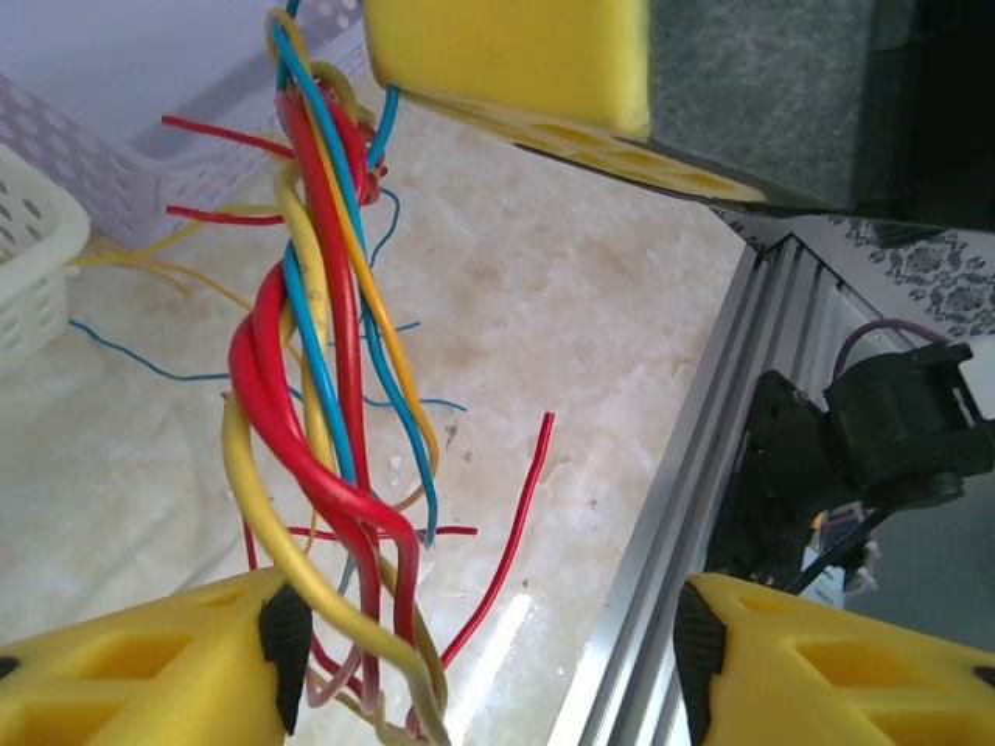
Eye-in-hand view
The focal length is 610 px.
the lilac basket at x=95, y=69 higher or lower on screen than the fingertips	higher
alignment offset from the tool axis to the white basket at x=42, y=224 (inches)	left by 6.8; up by 0.9
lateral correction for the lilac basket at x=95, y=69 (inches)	left by 8.9
